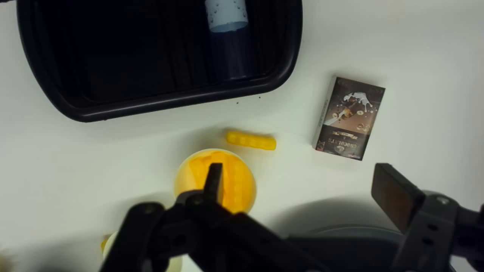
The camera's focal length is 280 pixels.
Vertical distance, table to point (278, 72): 1.1 inches
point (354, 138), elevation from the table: 0.8 inches
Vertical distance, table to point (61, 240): 0.0 inches
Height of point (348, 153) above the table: 0.8 inches
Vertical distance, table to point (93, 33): 0.0 inches
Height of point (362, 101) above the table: 0.8 inches
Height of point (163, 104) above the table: 1.0 inches
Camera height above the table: 11.4 inches
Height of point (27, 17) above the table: 1.1 inches
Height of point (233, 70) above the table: 1.0 inches
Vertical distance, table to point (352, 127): 0.8 inches
